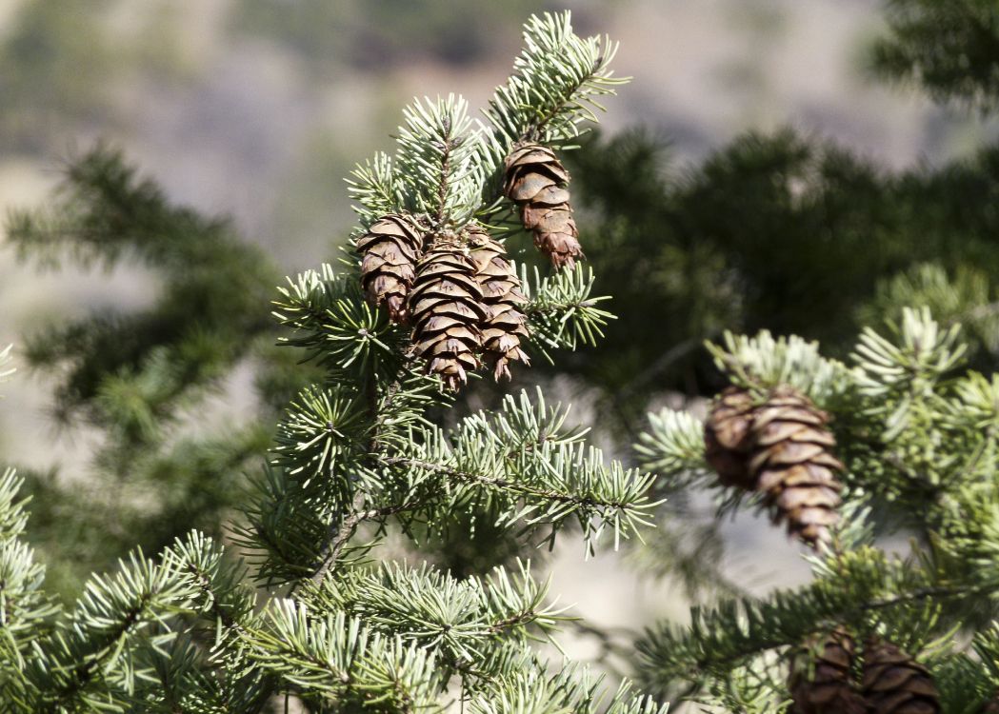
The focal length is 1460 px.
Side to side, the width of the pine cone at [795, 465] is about 3 centimeters.
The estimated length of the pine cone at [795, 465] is 6 centimeters.
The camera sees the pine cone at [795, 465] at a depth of 57 centimeters.
